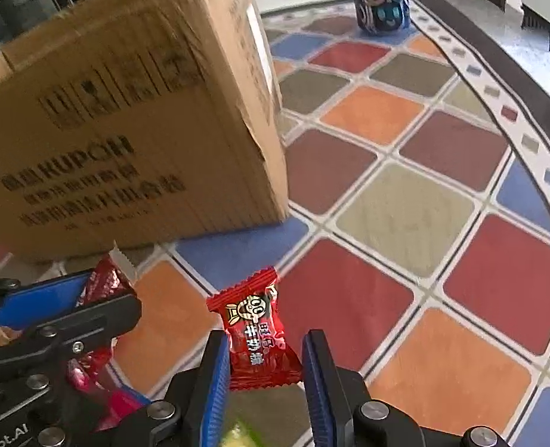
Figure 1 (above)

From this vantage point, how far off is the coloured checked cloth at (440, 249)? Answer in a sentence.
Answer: The depth of the coloured checked cloth at (440, 249) is 189 millimeters.
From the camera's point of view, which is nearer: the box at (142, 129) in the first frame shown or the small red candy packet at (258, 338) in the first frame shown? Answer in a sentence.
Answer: Looking at the box at (142, 129) in the first frame shown and the small red candy packet at (258, 338) in the first frame shown, the camera sits closer to the small red candy packet.
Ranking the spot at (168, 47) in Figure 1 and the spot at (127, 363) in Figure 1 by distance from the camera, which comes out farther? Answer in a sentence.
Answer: Measured from the camera, the farther of the spot at (168, 47) in Figure 1 and the spot at (127, 363) in Figure 1 is the spot at (127, 363) in Figure 1.
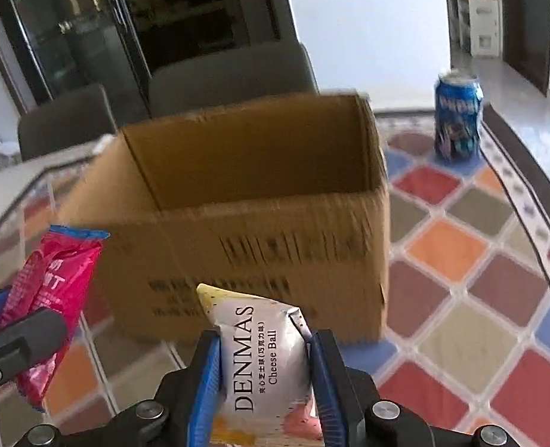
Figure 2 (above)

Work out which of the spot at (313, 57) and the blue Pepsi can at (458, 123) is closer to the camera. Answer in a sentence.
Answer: For the spot at (313, 57) versus the blue Pepsi can at (458, 123), closer to the camera is the blue Pepsi can at (458, 123).
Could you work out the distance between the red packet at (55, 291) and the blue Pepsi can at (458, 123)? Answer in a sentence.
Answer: Taking depth into account, the red packet at (55, 291) and the blue Pepsi can at (458, 123) are 432 millimeters apart.
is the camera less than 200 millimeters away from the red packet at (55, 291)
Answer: Yes.
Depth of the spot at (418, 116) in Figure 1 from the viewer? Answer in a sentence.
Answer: From where the picture was taken, the spot at (418, 116) in Figure 1 is about 262 millimeters away.
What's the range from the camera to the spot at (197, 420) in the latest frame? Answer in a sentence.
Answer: Looking through the camera, the spot at (197, 420) in the latest frame is about 72 millimeters away.
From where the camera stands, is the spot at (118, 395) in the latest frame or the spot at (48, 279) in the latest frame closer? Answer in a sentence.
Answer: Checking the spot at (118, 395) in the latest frame against the spot at (48, 279) in the latest frame, the one with less depth is the spot at (48, 279) in the latest frame.
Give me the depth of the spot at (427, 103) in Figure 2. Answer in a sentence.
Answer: The photo places the spot at (427, 103) in Figure 2 at a depth of 585 millimeters.
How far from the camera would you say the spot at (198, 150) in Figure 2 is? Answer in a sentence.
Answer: The spot at (198, 150) in Figure 2 appears at a camera distance of 335 millimeters.
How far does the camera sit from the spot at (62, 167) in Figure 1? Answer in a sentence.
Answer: The spot at (62, 167) in Figure 1 appears at a camera distance of 177 millimeters.
